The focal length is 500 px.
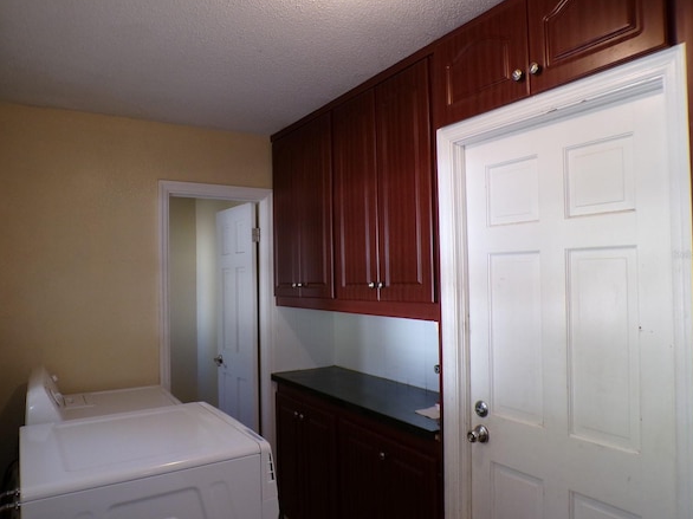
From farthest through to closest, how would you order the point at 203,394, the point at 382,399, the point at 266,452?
the point at 203,394 > the point at 382,399 > the point at 266,452

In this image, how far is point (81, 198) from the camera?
104 inches

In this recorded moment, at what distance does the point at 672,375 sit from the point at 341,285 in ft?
4.93

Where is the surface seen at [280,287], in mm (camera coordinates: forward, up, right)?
(3090, -175, -407)

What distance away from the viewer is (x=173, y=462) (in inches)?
55.2

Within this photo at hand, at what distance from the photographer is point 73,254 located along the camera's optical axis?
8.61 feet

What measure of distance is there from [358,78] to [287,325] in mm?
1604

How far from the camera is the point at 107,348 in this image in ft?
8.82

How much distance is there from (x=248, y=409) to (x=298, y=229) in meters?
1.26

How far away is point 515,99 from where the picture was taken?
5.25 ft

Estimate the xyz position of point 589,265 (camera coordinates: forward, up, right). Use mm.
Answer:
(1467, -17, 708)

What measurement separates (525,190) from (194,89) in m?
1.57

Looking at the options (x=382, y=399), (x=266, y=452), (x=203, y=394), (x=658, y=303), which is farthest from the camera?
(x=203, y=394)

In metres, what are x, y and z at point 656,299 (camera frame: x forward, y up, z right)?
(1.31, -0.10, 0.80)

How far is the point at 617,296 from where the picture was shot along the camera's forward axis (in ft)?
4.60

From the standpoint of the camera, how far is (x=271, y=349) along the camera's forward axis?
3129 millimetres

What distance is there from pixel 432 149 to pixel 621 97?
70 centimetres

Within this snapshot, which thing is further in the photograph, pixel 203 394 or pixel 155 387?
pixel 203 394

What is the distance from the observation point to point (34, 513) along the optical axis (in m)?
1.22

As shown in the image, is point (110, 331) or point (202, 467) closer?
point (202, 467)

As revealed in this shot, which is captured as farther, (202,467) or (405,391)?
(405,391)

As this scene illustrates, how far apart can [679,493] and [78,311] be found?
8.68 ft

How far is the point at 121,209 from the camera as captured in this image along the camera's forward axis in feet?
9.00
